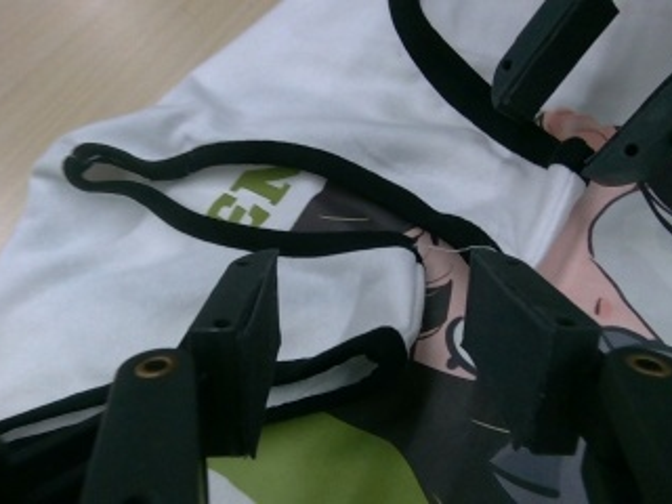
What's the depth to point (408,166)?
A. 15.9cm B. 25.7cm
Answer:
A
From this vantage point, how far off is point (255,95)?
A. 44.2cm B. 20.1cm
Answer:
B
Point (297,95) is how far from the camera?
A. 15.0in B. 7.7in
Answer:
B
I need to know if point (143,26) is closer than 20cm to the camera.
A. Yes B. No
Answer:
B
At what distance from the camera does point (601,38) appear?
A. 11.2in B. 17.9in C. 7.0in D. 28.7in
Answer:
C
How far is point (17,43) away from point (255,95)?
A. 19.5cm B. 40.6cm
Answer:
A
